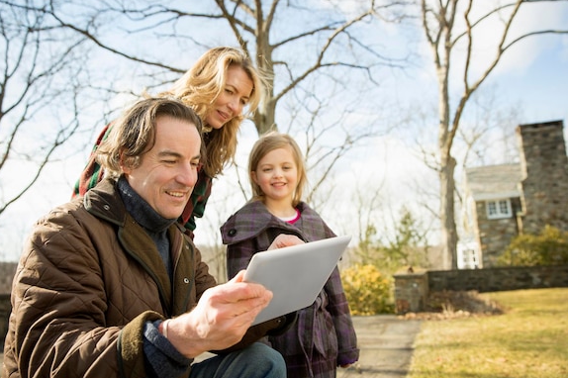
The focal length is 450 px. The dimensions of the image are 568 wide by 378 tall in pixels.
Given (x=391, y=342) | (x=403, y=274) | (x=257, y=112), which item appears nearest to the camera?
(x=391, y=342)

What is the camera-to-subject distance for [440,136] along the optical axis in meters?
12.7

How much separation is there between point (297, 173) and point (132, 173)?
1.41 m

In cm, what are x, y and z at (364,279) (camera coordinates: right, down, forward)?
(170, 191, 947)

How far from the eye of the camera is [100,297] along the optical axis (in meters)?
1.20

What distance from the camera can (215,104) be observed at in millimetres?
2452

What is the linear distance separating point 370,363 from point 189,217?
2965mm

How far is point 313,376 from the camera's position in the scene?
2211 mm

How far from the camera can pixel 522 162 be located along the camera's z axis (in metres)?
19.6

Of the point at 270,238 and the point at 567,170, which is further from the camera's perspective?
the point at 567,170

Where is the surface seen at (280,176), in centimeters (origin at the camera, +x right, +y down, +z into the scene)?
(-2, -7, 264)

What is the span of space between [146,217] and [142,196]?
0.07 meters

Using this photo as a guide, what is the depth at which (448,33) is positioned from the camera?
1264 cm

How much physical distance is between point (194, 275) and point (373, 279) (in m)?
8.32

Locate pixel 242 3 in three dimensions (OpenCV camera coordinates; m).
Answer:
(-0.73, -3.30, 7.96)

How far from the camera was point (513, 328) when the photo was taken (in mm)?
6072

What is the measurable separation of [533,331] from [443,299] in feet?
14.3

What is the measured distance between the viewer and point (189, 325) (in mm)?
1004

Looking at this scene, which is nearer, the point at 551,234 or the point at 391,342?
the point at 391,342

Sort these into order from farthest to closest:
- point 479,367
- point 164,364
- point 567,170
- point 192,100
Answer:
point 567,170 → point 479,367 → point 192,100 → point 164,364

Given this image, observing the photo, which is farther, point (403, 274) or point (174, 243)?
point (403, 274)

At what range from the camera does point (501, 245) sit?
20023 mm

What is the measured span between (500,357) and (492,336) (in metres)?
1.35
